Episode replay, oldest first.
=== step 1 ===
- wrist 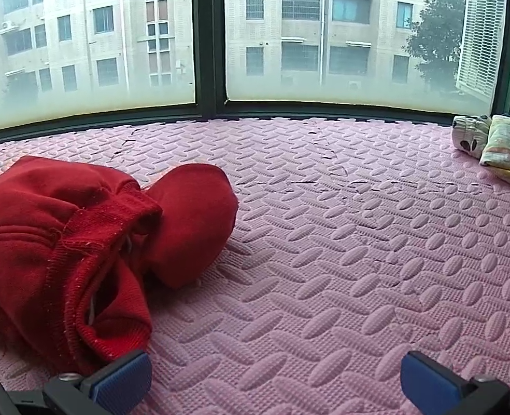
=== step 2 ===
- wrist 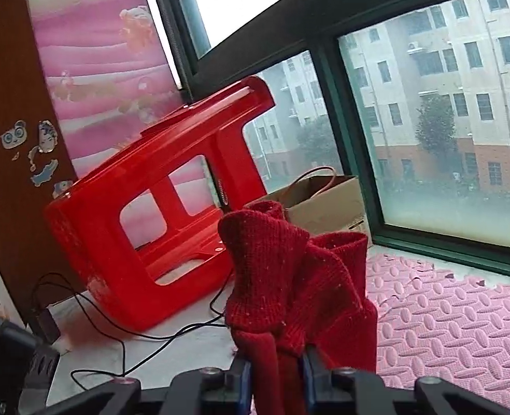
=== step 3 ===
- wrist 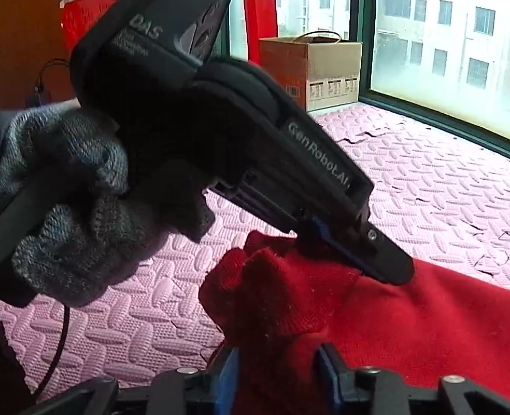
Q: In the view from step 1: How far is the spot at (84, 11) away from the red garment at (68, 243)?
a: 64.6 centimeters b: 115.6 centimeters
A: a
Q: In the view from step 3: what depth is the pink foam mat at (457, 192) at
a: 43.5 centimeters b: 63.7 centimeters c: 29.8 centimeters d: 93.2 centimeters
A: a
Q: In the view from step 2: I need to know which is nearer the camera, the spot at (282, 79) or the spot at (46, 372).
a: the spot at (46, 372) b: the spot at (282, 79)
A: a
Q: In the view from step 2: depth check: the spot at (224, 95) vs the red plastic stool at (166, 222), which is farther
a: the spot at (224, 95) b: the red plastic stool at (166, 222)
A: b
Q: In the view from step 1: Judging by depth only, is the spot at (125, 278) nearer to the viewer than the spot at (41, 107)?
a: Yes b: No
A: a
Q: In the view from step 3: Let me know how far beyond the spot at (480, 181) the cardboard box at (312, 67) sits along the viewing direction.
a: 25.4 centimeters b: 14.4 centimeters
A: a
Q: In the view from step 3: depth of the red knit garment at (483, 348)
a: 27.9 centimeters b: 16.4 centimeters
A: b
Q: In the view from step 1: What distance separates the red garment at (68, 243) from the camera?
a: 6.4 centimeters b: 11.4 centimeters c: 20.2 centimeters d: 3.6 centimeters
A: c
